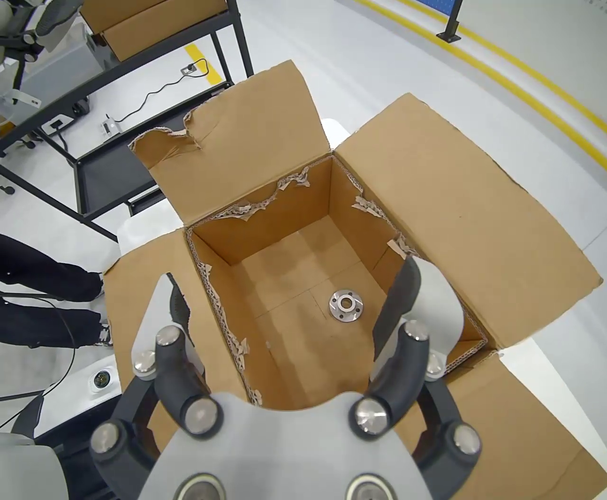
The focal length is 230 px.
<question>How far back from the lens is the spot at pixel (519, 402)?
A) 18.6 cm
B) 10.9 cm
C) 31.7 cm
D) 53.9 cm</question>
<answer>A</answer>
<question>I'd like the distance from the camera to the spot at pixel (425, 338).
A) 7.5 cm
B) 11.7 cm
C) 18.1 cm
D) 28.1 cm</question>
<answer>A</answer>
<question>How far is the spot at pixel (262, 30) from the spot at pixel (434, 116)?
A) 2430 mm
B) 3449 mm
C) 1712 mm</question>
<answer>A</answer>
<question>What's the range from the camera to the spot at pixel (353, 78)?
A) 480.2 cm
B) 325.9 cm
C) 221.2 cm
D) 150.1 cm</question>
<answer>D</answer>
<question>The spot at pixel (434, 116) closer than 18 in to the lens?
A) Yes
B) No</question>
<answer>A</answer>
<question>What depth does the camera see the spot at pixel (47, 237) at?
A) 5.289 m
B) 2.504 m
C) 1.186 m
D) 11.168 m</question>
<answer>C</answer>
